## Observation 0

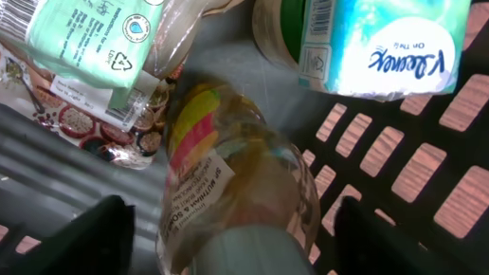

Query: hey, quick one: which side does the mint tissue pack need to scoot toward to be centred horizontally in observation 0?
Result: left
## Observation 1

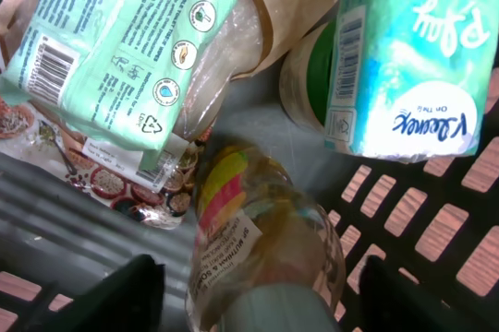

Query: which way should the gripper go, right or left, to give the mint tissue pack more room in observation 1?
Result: left
